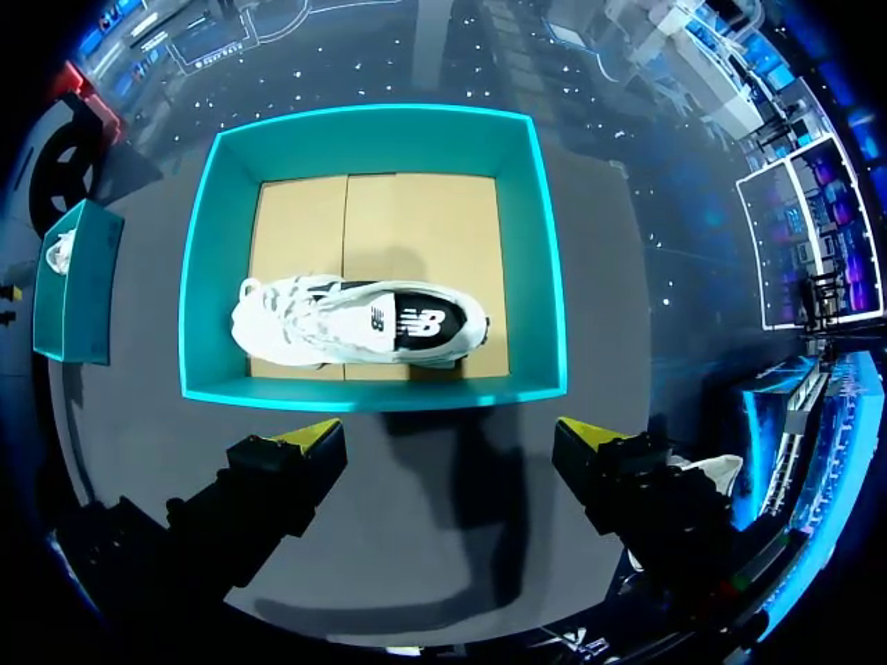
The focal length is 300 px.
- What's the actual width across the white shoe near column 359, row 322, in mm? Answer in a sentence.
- Width-wise, the white shoe near column 359, row 322 comes in at 76 mm.
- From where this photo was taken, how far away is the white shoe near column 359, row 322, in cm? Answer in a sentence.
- The camera sees the white shoe near column 359, row 322 at a depth of 26.7 cm.
